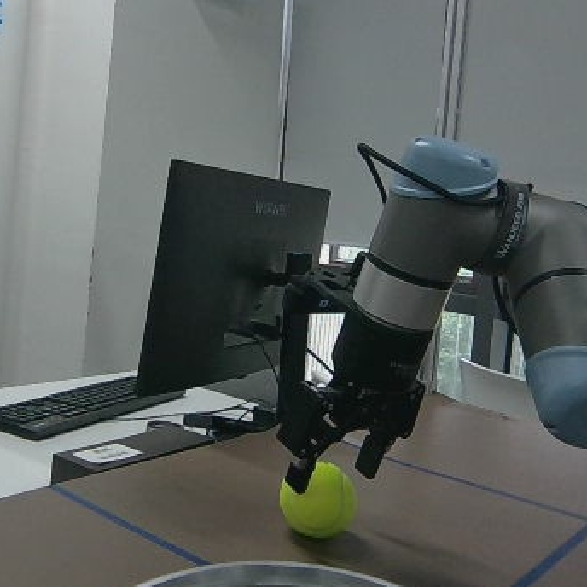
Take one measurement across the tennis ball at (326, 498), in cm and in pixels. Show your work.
Actual size ≈ 6.7 cm
Edge pixels: (286, 520), (352, 485)
Size in the image = √((352 - 286)² + (520 - 485)²) = 75 px
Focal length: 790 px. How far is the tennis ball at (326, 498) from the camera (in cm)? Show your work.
Depth = focal length × actual size / size in the image = 790 × 6.7 / 75 = 70.6 cm
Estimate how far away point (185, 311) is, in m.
1.081
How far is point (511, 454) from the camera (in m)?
1.029
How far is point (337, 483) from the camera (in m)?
0.702
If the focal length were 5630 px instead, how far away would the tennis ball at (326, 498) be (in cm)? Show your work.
Depth = focal length × actual size / size in the image = 5630 × 6.7 / 75 = 502.9 cm
